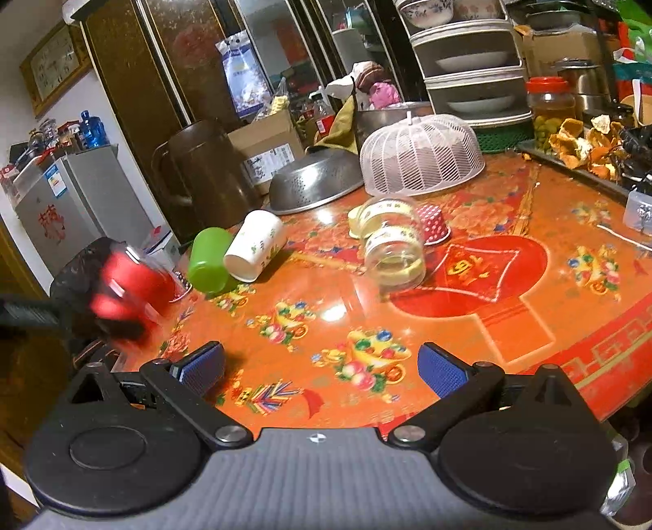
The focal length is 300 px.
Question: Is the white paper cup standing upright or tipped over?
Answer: Tipped over

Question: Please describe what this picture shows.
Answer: A black gripper with blue pads is positioned before a cluttered table with an orange floral covering, on which cups, a glass jar, a mesh cover, a metal bowl and stacked containers are arranged.

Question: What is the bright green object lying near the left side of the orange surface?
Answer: A green cup

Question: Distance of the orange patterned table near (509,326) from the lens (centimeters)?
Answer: 19.5 centimetres

